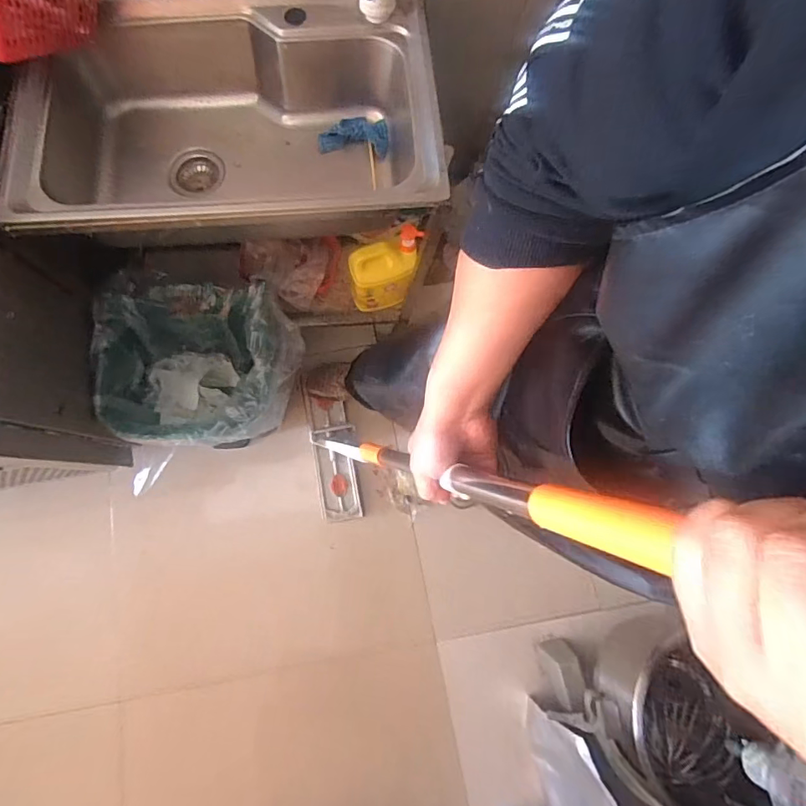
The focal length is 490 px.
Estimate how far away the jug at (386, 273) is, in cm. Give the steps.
Opposite edges: (400, 226), (399, 308)
Physical size ≈ 17.8 cm
Size in the image = √((400 - 399)² + (308 - 226)²) = 82 px
Distance = focal length × physical size / size in the image = 490 × 17.8 / 82 = 106.4 cm
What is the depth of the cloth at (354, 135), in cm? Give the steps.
Opposite edges: (318, 135), (389, 142)
Physical size ≈ 14.3 cm
Size in the image = √((389 - 318)² + (142 - 135)²) = 71 px
Distance = focal length × physical size / size in the image = 490 × 14.3 / 71 = 98.7 cm
